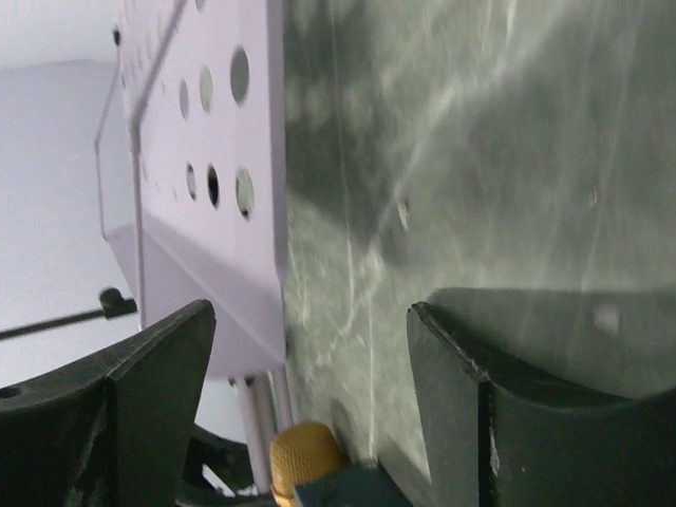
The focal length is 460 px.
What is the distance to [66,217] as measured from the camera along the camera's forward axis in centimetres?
80.6

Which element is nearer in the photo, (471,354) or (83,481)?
(83,481)

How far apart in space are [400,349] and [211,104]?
0.131m

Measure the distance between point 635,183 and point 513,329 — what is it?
48mm

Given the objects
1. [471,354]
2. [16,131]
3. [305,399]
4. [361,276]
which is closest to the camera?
[471,354]

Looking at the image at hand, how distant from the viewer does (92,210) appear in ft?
2.689

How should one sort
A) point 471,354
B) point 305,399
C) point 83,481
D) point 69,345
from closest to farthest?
point 83,481 < point 471,354 < point 305,399 < point 69,345

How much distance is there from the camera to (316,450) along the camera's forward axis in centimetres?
27.4

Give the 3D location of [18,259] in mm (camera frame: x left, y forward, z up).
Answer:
(561, 786, -10)

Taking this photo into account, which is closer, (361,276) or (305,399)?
(361,276)

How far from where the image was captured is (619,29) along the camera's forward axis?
73 millimetres

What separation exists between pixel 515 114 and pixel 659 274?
0.042 metres

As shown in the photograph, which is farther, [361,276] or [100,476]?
[361,276]

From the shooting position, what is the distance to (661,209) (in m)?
0.073

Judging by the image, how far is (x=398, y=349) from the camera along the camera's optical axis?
0.180m

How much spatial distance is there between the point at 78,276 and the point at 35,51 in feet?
1.246

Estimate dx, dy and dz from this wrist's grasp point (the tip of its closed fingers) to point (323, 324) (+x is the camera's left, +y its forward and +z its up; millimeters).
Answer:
(0, 126, -25)

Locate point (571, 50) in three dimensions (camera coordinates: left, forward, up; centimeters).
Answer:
(-4.1, 8.1, 3.6)

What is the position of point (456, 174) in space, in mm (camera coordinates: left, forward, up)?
(-31, 121, 21)

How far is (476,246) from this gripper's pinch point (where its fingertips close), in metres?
0.057

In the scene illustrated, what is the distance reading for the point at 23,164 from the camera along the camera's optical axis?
0.774 meters

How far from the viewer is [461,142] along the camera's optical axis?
4.59 inches

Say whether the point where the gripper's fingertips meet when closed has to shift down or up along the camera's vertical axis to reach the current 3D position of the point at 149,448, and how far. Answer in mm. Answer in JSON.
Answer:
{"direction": "down", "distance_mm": 23}

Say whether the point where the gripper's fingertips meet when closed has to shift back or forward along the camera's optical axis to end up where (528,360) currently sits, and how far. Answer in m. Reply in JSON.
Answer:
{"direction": "back", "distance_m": 0.039}

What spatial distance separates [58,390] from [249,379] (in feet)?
1.036

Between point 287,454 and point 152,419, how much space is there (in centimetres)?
19.5

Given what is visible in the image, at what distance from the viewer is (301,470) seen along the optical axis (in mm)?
269
